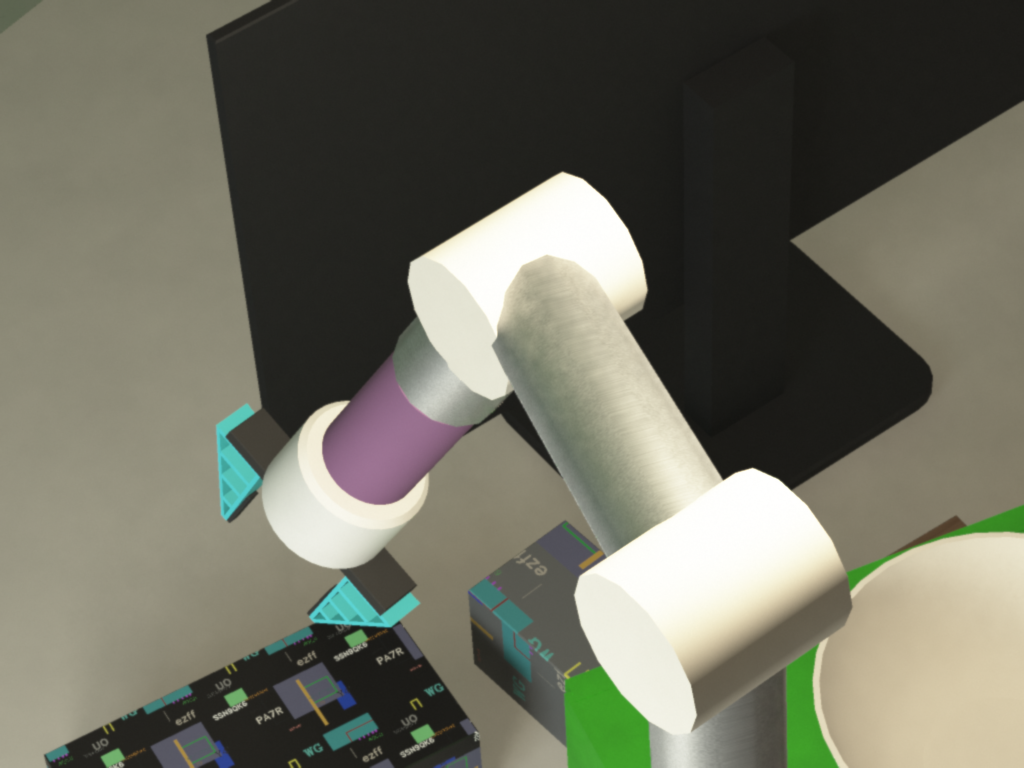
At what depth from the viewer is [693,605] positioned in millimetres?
1070

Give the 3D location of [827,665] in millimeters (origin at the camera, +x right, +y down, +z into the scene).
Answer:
(148, 132, 1594)

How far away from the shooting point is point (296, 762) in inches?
69.83

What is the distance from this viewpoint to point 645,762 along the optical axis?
1630 millimetres

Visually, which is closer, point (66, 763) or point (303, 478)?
point (303, 478)

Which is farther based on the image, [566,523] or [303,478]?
[566,523]

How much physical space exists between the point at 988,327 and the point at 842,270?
98mm

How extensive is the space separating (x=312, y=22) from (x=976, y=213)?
0.650 metres

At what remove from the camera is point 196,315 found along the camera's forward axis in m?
2.070

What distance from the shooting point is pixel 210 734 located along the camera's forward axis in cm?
178.7

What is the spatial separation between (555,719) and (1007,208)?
481 mm

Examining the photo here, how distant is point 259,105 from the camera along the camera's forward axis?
1588mm

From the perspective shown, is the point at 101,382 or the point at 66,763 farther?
the point at 101,382

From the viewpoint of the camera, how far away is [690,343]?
193.8 cm

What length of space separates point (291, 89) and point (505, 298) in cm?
38.5

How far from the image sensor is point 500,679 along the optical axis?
187.3 centimetres

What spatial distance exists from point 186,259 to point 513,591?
0.383 meters

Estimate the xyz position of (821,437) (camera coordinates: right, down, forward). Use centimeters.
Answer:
(18.0, 3.1, 197.5)

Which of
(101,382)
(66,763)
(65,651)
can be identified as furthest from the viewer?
(101,382)

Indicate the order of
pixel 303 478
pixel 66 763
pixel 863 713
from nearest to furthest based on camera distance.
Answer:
pixel 303 478, pixel 863 713, pixel 66 763

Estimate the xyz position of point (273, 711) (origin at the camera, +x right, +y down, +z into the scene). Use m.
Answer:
(-0.126, 0.173, 1.795)

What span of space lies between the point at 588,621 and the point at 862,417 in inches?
35.17

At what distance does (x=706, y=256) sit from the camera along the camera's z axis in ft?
6.120
